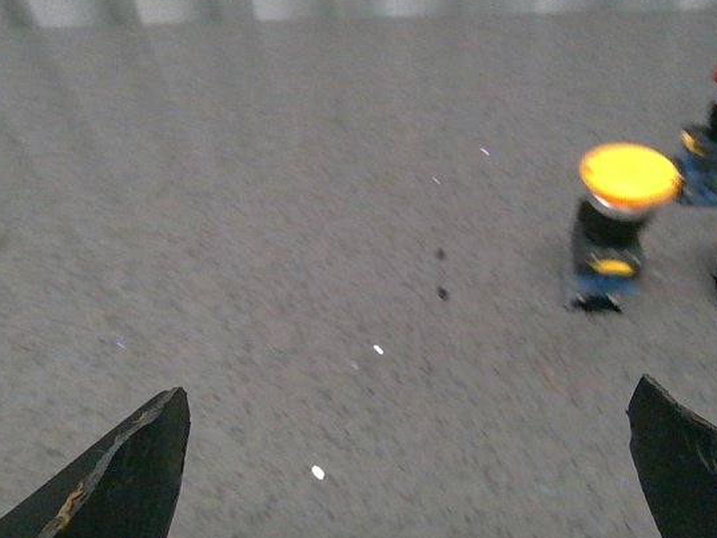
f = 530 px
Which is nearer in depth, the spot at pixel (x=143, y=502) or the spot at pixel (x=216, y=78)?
spot at pixel (x=143, y=502)
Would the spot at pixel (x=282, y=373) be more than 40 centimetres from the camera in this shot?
No.
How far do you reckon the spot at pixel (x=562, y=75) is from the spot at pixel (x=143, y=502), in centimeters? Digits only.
49.1
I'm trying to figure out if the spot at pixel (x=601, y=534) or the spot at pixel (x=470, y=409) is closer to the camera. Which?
spot at pixel (x=601, y=534)
